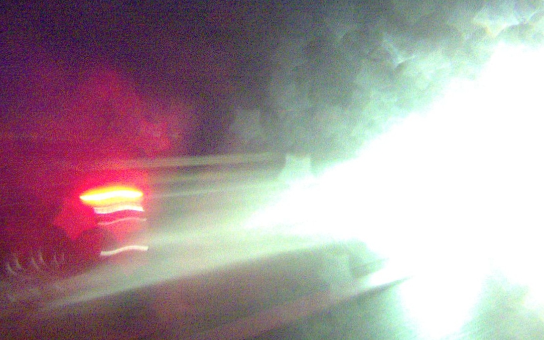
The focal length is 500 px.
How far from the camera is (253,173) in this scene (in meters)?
18.9

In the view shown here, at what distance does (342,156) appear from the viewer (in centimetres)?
2774

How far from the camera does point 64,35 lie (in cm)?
2187

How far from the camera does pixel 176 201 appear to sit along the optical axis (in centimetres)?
1098

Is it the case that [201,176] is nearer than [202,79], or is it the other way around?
[201,176]

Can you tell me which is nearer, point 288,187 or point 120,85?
point 288,187

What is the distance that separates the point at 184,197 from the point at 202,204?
1667 millimetres

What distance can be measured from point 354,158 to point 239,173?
10.1 metres

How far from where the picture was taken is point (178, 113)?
875 inches

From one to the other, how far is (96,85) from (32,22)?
15.5 feet

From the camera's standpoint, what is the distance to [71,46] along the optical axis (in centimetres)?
1872

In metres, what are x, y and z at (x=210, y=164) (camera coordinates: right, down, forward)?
(-2.52, -0.23, 20.33)

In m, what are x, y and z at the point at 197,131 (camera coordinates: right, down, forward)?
(-3.49, -1.74, 23.24)

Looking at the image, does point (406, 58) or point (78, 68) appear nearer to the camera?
point (78, 68)

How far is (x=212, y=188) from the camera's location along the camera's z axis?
13372 mm

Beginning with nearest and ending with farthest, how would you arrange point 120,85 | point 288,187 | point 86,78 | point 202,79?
1. point 288,187
2. point 120,85
3. point 86,78
4. point 202,79

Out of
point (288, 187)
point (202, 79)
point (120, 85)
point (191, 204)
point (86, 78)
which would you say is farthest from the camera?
point (202, 79)

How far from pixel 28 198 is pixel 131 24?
19277 millimetres

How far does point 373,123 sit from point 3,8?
2348 centimetres

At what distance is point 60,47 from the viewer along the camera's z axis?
18429 millimetres

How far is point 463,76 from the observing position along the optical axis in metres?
49.0

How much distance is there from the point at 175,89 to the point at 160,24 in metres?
3.05

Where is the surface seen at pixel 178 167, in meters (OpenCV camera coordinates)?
(-3.75, -0.10, 19.85)
